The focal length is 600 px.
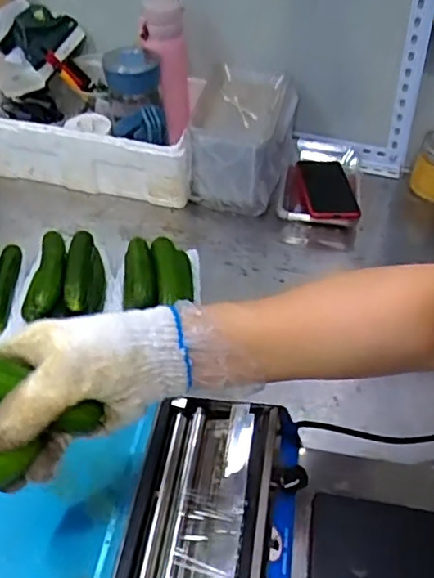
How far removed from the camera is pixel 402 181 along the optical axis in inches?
38.70

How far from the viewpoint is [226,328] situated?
39.0 cm

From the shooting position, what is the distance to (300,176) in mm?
994

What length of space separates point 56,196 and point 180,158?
21.9 centimetres

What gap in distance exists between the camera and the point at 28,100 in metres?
1.01

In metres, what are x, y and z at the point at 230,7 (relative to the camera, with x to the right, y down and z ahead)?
(0.028, -0.531, 1.161)

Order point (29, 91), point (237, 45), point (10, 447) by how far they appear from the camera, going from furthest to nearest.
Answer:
1. point (237, 45)
2. point (29, 91)
3. point (10, 447)

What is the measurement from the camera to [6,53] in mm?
960

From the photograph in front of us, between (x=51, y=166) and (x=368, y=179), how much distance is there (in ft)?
1.68

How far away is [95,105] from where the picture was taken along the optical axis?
985mm

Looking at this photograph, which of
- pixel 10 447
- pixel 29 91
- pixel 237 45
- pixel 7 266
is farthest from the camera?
pixel 237 45

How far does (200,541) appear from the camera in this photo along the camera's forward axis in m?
0.41

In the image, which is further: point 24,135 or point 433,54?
point 24,135

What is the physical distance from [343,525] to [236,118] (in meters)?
0.62

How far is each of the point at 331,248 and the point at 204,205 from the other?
21.1 cm

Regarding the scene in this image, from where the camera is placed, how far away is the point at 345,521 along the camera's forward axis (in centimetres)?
47.4

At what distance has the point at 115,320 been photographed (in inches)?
15.00

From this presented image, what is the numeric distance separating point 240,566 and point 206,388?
12.0 cm

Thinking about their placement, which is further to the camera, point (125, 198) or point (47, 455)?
point (125, 198)

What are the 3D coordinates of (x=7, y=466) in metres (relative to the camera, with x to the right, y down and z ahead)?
(-0.115, 0.099, 0.344)

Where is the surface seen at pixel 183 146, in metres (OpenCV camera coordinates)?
(-0.045, -0.203, 0.877)

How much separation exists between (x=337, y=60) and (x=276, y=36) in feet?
0.51
